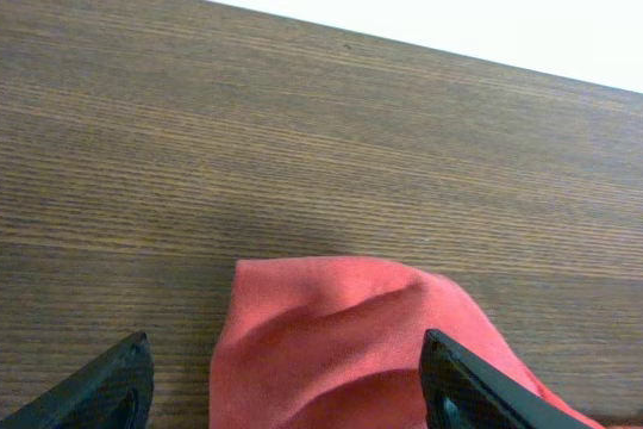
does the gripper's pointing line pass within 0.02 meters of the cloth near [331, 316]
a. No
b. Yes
a
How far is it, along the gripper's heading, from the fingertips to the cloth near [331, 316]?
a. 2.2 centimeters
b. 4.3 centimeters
b
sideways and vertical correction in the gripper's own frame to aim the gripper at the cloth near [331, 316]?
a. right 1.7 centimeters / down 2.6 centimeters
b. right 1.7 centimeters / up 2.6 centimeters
a
